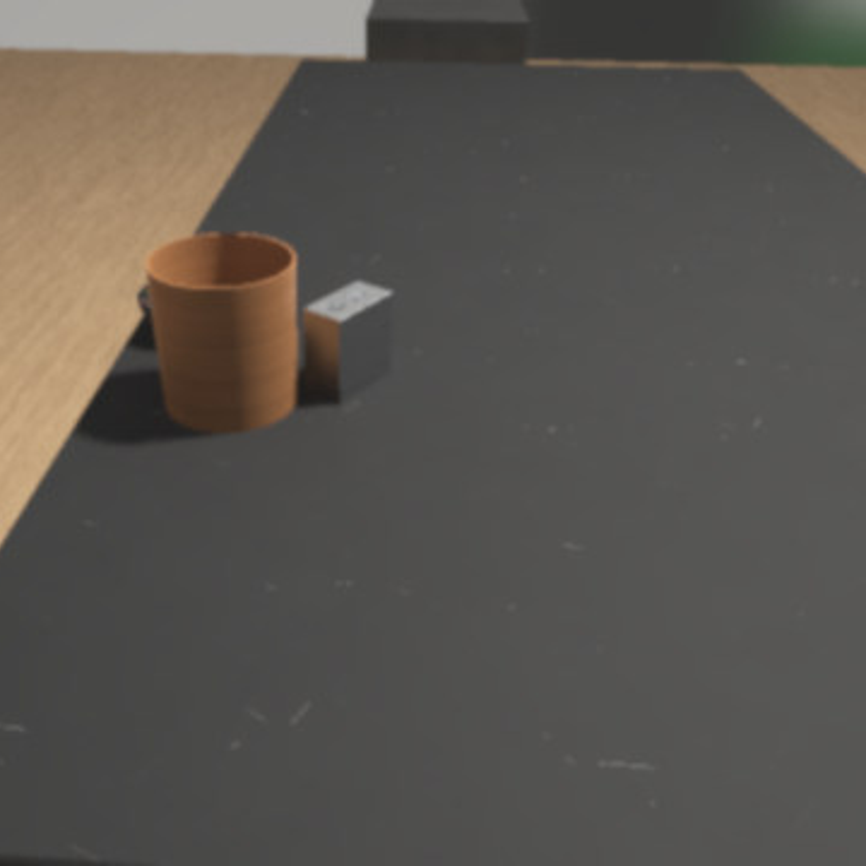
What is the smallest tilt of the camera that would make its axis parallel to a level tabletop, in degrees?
32 degrees
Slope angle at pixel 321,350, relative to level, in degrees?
90 degrees
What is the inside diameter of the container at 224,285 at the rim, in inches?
4 in
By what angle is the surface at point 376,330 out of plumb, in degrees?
0 degrees
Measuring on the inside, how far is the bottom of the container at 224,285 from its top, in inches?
4 in
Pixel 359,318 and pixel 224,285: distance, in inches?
5 in
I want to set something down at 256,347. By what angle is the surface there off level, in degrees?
88 degrees
